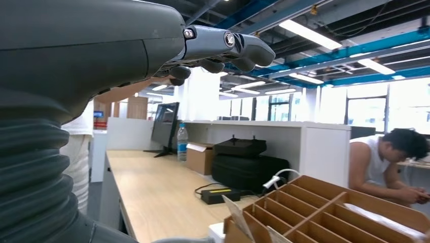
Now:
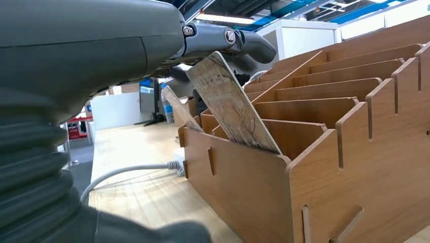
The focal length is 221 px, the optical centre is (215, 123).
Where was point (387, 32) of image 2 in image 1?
[389, 205]
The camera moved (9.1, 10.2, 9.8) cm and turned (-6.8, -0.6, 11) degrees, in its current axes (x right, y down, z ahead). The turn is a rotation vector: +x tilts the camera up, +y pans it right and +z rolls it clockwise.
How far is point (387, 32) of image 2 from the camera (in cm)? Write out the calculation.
Match in image 1: (389, 205)
Lens distortion: small
With the camera's turn undone = (389, 205) rotated by (6.8, 0.6, -11) degrees = (398, 143)
Shift in y = 143 - 32 = 111 px
Pixels from centre = 143 - 123 = 20 px
Depth = (focal length * move down - pixels from centre * move ahead) / shift = (221 * 10.2 - 20 * 9.8) / 111 = (2254.2 - 196) / 111 = 2058.2 / 111 = 18.5 cm
